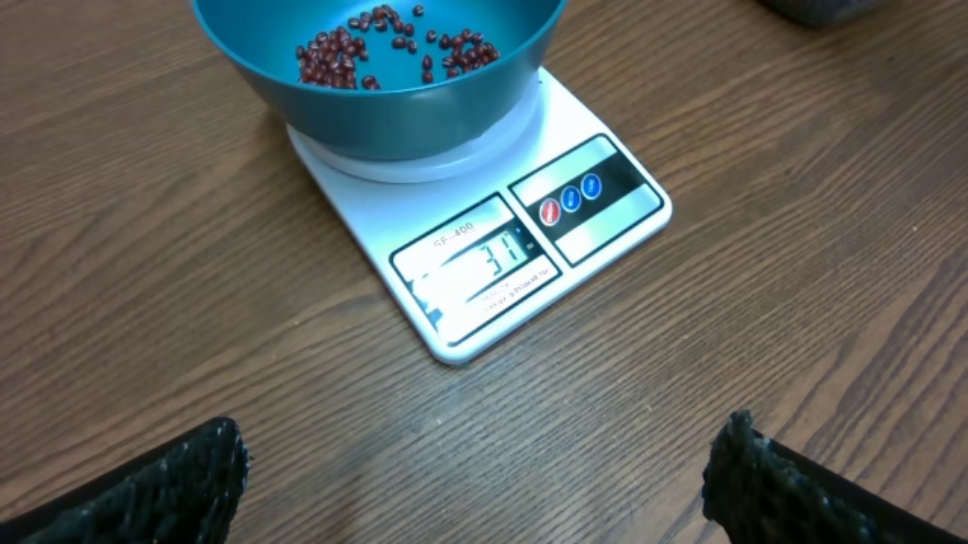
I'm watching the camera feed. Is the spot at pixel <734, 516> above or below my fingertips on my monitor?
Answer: In the picture, the spot at pixel <734, 516> is below the fingertips.
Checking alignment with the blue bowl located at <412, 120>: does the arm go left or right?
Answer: Confirmed: left.
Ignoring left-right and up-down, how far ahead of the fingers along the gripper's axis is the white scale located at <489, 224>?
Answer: The white scale located at <489, 224> is 6.5 in ahead.
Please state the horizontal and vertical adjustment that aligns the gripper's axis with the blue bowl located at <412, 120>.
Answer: The in-plane displacement from the gripper axis to the blue bowl located at <412, 120> amounts to 1.2 in left and 1.6 in up.
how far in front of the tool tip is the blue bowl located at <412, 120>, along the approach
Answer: 5.2 in forward.
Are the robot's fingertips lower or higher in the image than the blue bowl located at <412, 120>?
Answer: In the image, the robot's fingertips appear lower than the blue bowl located at <412, 120>.
